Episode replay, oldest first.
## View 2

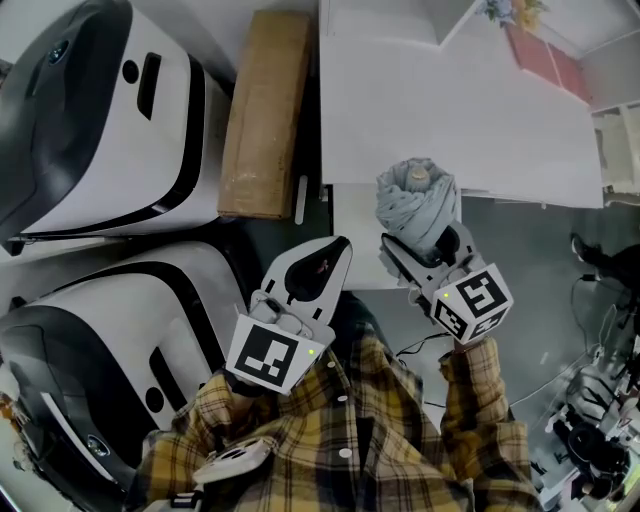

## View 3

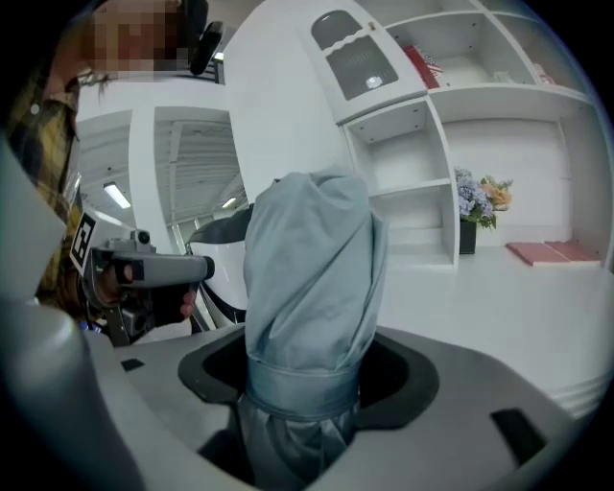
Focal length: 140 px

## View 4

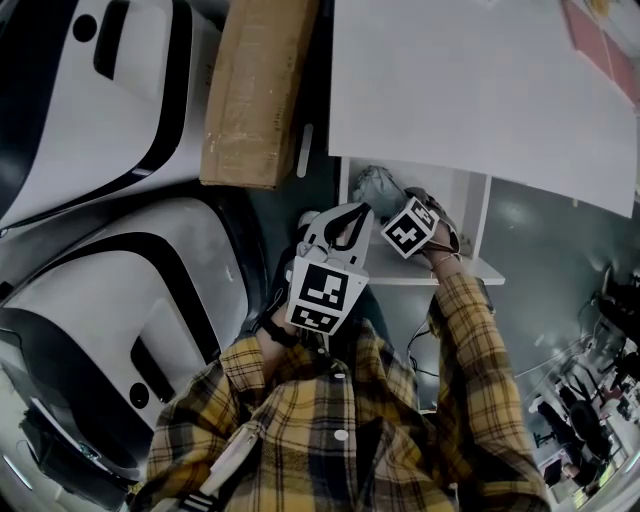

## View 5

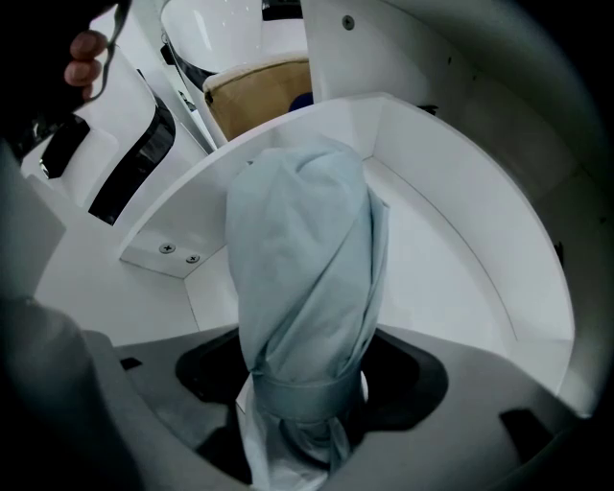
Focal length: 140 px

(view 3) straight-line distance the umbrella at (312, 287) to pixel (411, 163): 68.0 centimeters
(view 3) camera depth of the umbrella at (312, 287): 6.7 centimeters
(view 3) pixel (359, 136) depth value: 43.9 centimeters
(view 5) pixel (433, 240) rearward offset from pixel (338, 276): 4.7 centimeters
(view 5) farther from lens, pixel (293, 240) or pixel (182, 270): Pixel (182, 270)
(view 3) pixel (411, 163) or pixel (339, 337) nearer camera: Pixel (339, 337)
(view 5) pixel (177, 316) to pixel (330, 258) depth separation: 3.3 centimeters
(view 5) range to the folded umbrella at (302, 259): 7.0 centimeters
